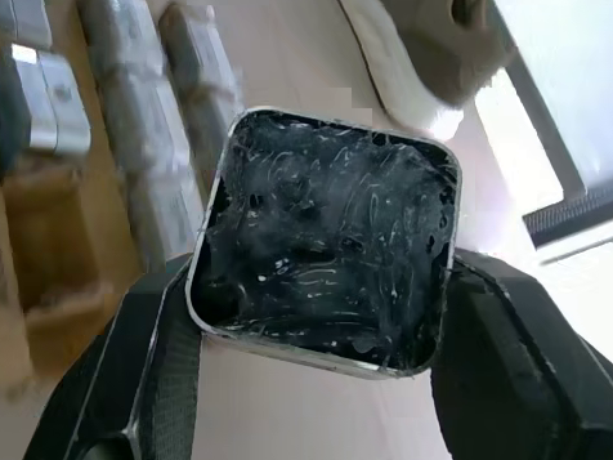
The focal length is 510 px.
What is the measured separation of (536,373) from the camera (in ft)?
0.213

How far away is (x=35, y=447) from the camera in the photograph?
58mm

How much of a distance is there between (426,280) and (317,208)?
0.074 ft

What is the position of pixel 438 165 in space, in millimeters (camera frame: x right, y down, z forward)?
(24, -12, 97)

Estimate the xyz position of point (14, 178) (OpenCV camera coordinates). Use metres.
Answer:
(-0.096, -0.017, 0.160)

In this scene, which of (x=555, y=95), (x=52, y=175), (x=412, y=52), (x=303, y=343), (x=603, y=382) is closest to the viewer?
(x=603, y=382)

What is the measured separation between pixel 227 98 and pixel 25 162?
0.347 ft

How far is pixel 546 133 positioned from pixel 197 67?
2.582ft

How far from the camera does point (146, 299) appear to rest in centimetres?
7.6

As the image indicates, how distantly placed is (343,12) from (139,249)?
388mm

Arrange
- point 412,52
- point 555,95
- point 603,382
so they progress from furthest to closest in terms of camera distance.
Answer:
1. point 555,95
2. point 412,52
3. point 603,382

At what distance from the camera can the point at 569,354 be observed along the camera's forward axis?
0.066 m

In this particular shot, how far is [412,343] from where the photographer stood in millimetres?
87

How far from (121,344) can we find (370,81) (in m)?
0.441

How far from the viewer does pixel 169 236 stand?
0.640ft

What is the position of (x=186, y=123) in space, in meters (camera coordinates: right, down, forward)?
(-0.057, -0.051, 0.236)

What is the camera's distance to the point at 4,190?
16.0cm

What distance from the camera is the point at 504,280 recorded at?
81mm

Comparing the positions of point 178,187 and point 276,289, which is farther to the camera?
point 178,187

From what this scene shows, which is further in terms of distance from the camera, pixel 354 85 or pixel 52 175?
pixel 354 85

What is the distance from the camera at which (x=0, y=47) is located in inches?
6.72

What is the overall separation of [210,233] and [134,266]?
0.107 m

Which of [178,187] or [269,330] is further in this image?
[178,187]
